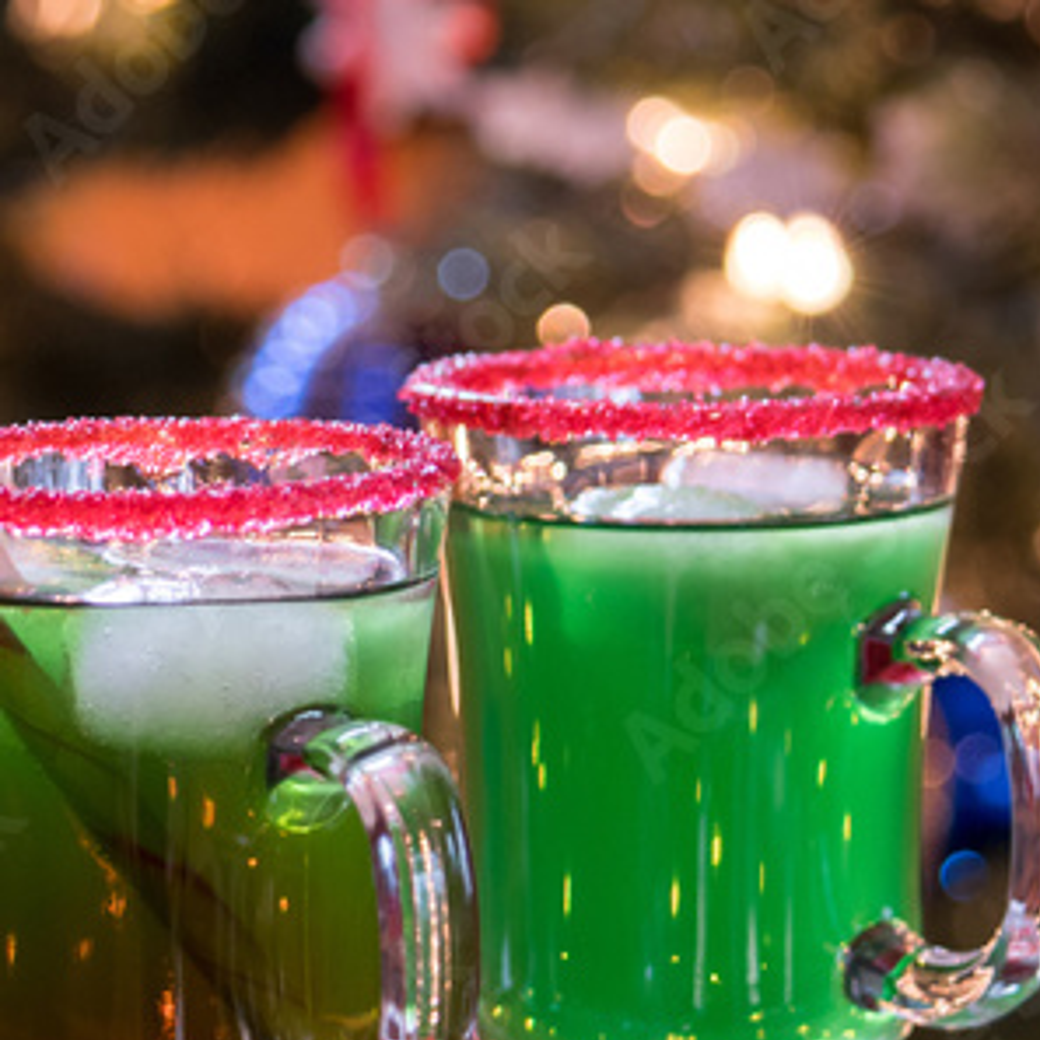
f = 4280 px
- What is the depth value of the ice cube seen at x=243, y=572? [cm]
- 51.9 centimeters
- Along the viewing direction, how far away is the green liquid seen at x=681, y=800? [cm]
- 58.5 centimeters
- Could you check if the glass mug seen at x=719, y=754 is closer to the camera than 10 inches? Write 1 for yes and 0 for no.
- 0
